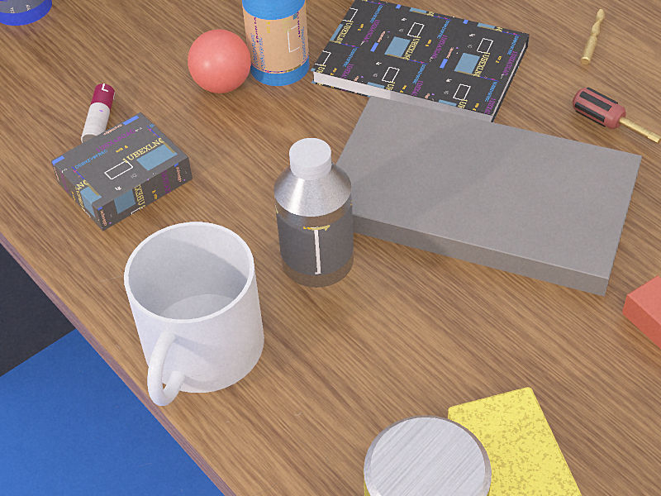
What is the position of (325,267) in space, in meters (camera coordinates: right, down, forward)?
(-0.003, 0.015, 0.859)

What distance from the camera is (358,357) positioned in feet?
2.73

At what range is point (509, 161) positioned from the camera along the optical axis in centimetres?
92.5

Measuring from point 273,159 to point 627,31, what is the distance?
0.37 m

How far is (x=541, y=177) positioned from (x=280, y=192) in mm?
228

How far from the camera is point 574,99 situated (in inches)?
38.59

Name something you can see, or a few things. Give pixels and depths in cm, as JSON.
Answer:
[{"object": "book", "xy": [421, 59], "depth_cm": 102.3}]

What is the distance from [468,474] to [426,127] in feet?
1.27

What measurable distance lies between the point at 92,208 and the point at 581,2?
0.52 meters

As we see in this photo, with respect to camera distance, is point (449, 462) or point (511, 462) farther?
point (511, 462)

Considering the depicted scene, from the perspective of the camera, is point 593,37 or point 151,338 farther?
point 593,37

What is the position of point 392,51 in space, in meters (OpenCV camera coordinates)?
(0.057, -0.180, 1.031)

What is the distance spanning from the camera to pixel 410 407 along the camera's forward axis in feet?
2.63

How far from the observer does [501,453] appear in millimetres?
740

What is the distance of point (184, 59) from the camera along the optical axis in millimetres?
1059

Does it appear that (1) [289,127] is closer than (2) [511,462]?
No

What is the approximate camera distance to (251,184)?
951 millimetres

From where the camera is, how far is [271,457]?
30.74 inches
